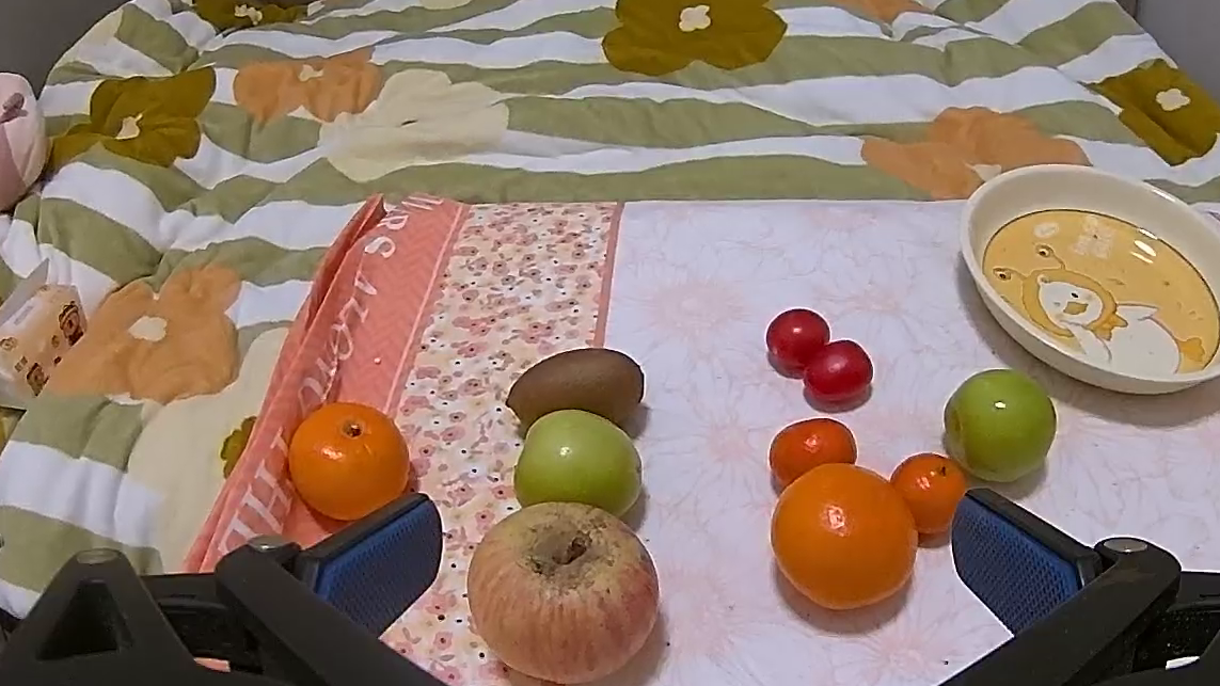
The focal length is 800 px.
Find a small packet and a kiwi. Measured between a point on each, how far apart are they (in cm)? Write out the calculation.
Small packet: pixel (35, 325), depth ≈ 61.1 cm
Kiwi: pixel (581, 379), depth ≈ 35.9 cm
Gap across the image ≈ 62.7 cm
Depth gap = 61.1 − 35.9 = 25.2 cm
Straight-line distance = √(gap across the image² + depth gap²) = √(62.7² + 25.2²) = 67.6 cm
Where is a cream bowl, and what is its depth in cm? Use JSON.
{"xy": [1008, 196], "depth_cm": 48.2}
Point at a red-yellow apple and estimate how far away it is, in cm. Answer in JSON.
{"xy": [563, 591], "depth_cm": 26.0}
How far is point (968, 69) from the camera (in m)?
0.959
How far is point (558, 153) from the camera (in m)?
0.904
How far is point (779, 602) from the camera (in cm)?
31.9
